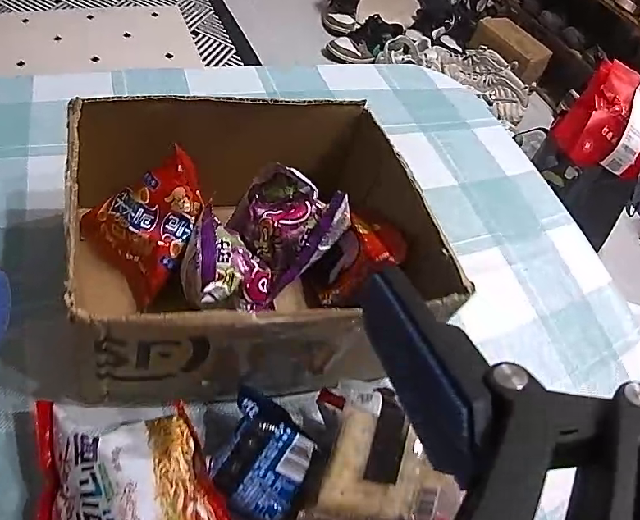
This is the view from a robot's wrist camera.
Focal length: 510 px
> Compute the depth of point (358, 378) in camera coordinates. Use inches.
approx. 15 in
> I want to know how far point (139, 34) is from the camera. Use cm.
approx. 152 cm
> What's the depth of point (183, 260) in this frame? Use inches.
approx. 13 in
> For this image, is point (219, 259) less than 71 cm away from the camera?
yes
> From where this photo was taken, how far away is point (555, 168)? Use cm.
approx. 121 cm
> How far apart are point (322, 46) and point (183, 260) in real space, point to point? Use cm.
approx. 170 cm
